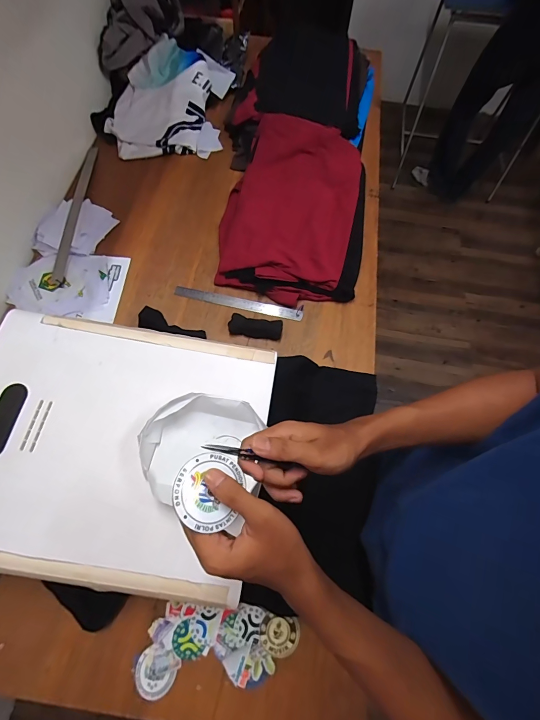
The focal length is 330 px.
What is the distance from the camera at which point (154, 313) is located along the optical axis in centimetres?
78.9

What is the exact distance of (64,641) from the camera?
0.587 m

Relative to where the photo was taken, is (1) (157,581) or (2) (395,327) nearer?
(1) (157,581)

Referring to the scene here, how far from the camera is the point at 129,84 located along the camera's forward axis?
1045 millimetres

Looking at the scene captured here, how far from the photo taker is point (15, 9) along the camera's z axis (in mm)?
856

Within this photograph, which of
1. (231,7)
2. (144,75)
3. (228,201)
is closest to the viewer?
(228,201)

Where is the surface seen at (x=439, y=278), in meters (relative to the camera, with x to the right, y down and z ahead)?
(0.947, -0.456, 1.864)

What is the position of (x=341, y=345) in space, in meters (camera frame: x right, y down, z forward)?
(0.173, -0.036, 0.806)

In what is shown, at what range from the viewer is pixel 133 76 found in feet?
3.418

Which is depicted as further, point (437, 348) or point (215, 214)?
point (437, 348)

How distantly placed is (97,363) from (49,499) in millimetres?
220

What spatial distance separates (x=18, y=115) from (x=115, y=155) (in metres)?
0.290

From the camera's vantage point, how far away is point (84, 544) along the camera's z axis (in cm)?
48.1

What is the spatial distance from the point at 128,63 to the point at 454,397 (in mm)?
1323

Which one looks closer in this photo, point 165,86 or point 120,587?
point 120,587

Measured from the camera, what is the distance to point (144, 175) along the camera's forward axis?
38.42 inches

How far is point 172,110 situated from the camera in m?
1.062

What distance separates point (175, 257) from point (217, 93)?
637mm

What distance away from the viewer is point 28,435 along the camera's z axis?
53.6 cm

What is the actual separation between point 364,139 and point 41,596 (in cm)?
142.4

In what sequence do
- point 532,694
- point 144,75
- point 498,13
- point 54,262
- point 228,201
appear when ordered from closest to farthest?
point 532,694 < point 54,262 < point 228,201 < point 144,75 < point 498,13

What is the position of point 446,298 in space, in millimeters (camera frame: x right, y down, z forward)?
(966, -339, 1826)

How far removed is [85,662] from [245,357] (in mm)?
589
